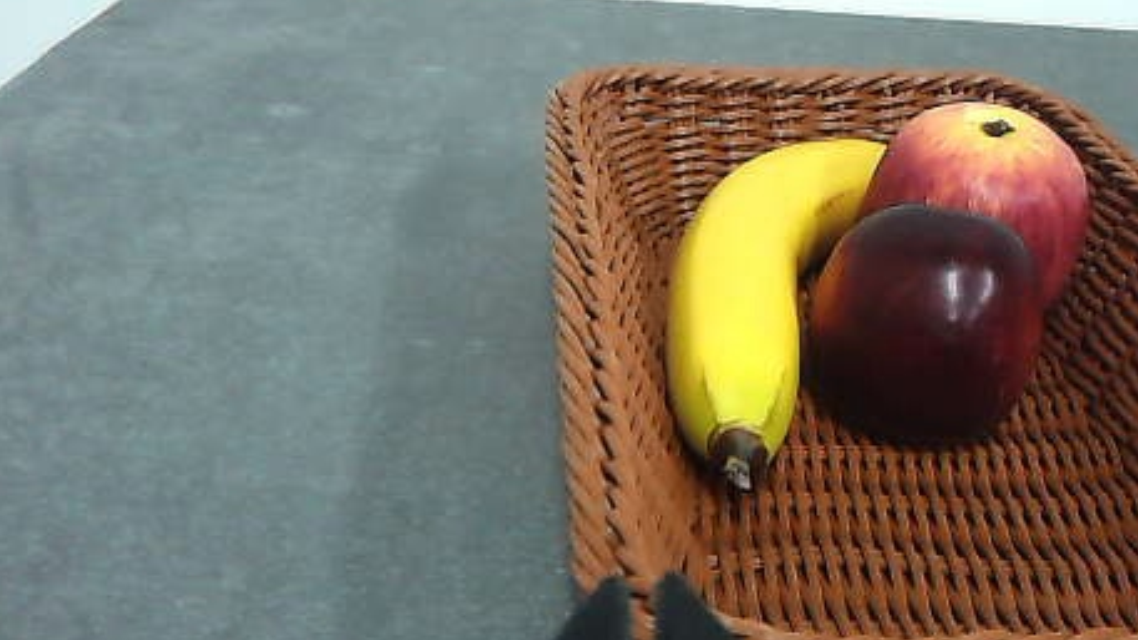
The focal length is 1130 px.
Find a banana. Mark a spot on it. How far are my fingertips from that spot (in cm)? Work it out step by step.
Where the fingertips would meet: at (652, 609), depth ≈ 12.3 cm
Banana: at (770, 217), depth ≈ 35.0 cm
Forward = object depth − fingertip depth = 35.0 − 12.3 = 22.7 cm
Right of the fingertips ≈ 3.8 cm
Down from the fingertips ≈ -6.7 cm
Total distance = √(forward² + right² + down²) = √(22.7² + 3.8² + (-6.7)²) = 24.0 cm
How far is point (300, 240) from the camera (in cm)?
42.6
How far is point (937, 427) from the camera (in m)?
0.310
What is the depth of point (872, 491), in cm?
30.6
